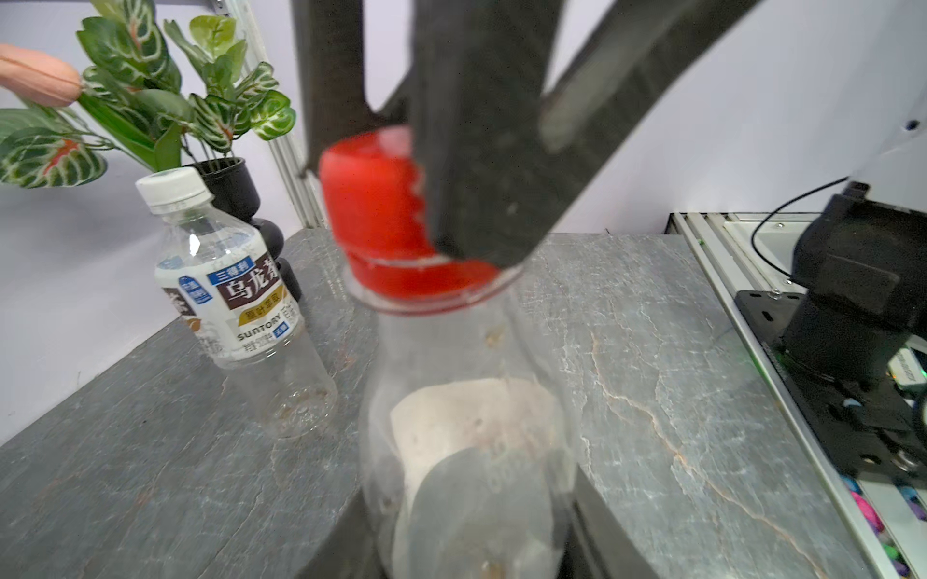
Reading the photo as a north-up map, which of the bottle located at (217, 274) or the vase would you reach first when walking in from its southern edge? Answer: the bottle
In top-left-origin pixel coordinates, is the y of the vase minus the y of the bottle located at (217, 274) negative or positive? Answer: negative
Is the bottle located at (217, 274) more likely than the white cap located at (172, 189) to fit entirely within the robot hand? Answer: no
